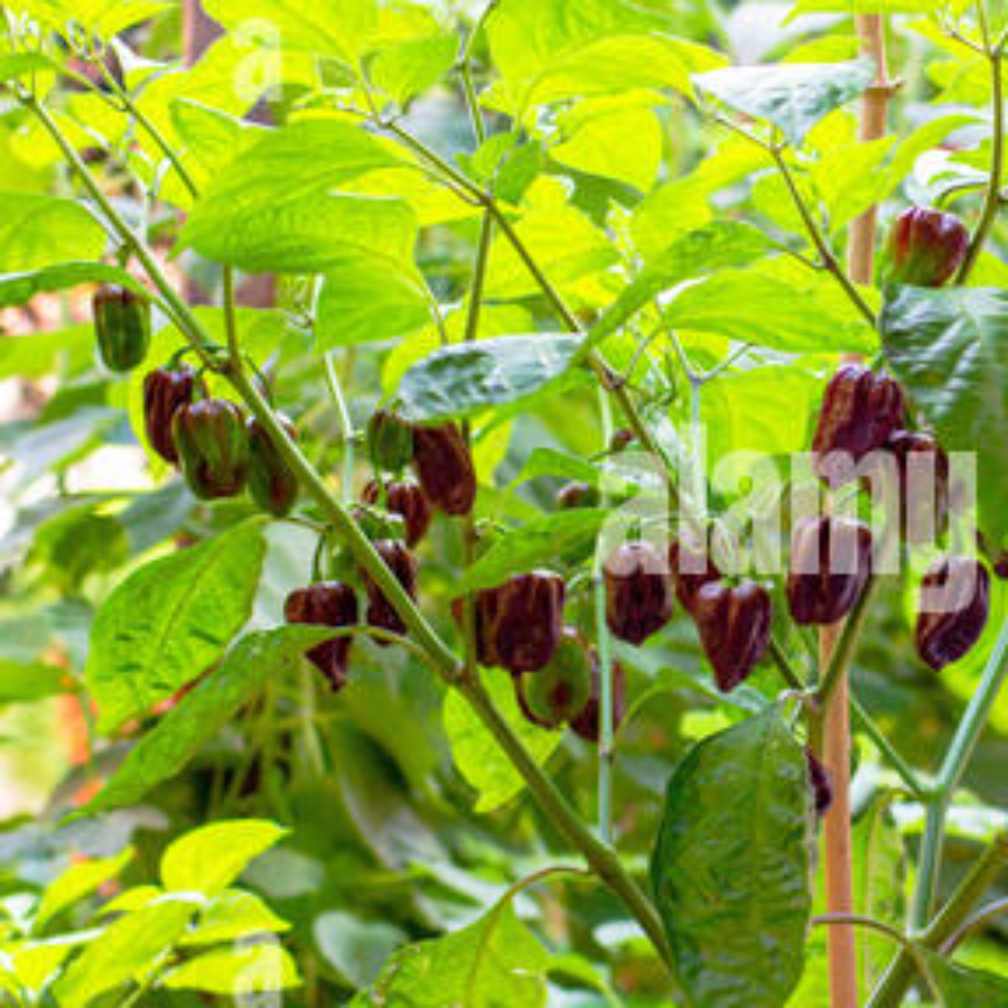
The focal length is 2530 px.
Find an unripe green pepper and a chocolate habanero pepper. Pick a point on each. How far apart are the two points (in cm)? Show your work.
Unripe green pepper: pixel (211, 446), depth ≈ 96.0 cm
Chocolate habanero pepper: pixel (855, 421), depth ≈ 91.9 cm
Offset in the image plane ≈ 24.3 cm
Depth offset = 96.0 - 91.9 = 4.1 cm
Straight-line distance = √(offset in the image plane² + depth offset²) = √(24.3² + 4.1²) = 24.6 cm
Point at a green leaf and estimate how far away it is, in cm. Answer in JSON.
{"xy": [736, 873], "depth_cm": 92.5}
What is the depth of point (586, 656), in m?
1.024
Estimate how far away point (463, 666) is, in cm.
98.4
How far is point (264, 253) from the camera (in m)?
0.944
